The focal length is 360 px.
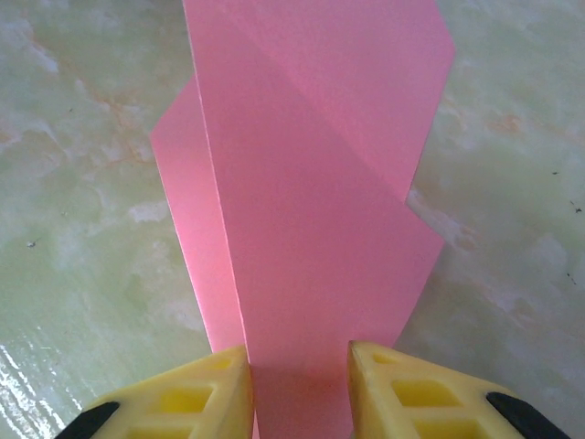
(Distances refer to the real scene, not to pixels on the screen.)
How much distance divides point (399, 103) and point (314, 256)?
2.91 inches

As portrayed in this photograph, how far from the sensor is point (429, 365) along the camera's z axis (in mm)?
75

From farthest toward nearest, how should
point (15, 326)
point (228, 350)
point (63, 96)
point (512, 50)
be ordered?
point (512, 50) > point (63, 96) > point (15, 326) > point (228, 350)

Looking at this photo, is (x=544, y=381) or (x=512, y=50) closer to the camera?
(x=544, y=381)

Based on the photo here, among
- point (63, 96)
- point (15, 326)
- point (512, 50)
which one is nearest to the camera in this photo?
point (15, 326)

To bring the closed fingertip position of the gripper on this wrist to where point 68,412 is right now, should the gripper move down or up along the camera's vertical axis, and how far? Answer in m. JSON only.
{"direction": "down", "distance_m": 0.019}

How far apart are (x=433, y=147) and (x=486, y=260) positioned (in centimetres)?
4.8

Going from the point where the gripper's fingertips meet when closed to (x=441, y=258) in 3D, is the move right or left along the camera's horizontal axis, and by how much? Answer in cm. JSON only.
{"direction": "right", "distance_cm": 5.0}

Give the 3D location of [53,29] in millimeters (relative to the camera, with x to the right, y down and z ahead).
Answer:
(-104, -82, 151)

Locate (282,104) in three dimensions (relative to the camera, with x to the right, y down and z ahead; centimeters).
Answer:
(-0.4, -3.9, 12.1)

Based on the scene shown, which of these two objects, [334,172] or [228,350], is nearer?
[228,350]

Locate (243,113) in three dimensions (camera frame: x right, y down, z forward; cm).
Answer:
(-1.7, -3.5, 11.6)

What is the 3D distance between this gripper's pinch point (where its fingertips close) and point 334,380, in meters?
0.01

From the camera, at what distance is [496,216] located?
5.28 inches

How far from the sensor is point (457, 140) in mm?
145

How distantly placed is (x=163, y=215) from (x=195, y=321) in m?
0.04

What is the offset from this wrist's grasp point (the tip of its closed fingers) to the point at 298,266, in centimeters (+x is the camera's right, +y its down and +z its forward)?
(-0.1, -2.3, 1.1)

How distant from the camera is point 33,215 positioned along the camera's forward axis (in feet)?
0.40

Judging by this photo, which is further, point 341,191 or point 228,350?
point 341,191

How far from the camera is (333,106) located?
0.13 metres

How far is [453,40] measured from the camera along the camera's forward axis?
165 mm

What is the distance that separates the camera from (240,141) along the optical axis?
0.11 meters

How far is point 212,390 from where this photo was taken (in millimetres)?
69

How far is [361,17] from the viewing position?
5.78 inches

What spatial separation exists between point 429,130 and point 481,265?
0.189ft

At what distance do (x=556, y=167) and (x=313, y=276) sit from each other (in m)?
0.12

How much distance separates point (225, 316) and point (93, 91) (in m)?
0.10
